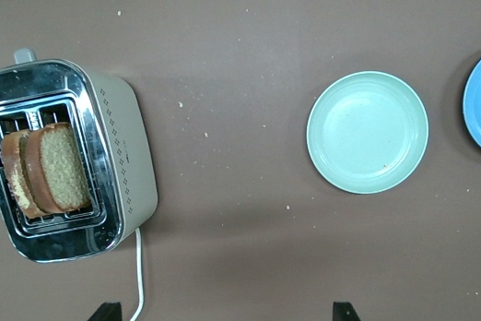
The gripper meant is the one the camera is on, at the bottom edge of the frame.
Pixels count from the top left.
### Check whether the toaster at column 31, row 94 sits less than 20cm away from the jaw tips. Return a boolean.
False

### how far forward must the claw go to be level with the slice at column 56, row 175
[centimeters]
About 25.3cm.

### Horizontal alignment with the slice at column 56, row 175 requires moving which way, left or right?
It's left for the slice at column 56, row 175.

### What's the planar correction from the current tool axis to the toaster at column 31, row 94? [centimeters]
It's 25.3cm to the left and 13.5cm up.

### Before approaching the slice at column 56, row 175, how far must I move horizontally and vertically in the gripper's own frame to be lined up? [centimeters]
Move the gripper 21.6cm to the left and 3.9cm up.

